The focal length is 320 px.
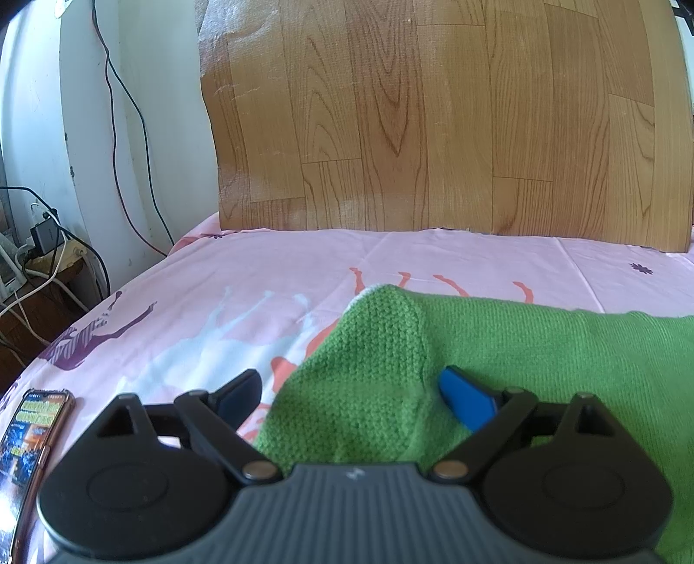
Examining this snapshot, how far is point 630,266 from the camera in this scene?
0.910ft

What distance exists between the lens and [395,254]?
332mm

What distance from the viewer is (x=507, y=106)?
12.15 inches

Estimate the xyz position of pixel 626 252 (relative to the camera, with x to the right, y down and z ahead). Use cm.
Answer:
(35.5, -6.1, 31.0)

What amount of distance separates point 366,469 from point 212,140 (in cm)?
52.0

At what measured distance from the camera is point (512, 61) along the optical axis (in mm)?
275

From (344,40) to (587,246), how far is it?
1.309ft

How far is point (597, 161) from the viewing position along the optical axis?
0.302 meters

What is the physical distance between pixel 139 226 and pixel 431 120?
52.4cm

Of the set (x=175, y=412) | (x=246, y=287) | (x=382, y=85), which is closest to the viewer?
(x=175, y=412)

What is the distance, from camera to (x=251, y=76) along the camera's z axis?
1.163 feet

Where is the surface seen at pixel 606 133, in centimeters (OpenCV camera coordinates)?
(32.3, -21.2, 28.0)

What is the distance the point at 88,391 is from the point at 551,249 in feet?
1.529

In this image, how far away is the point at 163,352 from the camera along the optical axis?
209 millimetres

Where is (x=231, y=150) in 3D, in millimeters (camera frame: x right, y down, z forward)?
(-179, -217, 417)

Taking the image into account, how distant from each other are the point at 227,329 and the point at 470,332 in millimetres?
174

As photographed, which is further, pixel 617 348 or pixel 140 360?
pixel 140 360

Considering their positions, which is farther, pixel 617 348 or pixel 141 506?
pixel 617 348

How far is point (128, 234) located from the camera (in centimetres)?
47.9

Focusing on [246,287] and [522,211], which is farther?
[522,211]

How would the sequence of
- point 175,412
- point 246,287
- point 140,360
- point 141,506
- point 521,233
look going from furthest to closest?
1. point 521,233
2. point 246,287
3. point 140,360
4. point 175,412
5. point 141,506

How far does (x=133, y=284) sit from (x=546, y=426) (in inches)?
15.78

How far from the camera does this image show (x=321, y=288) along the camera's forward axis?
278 mm
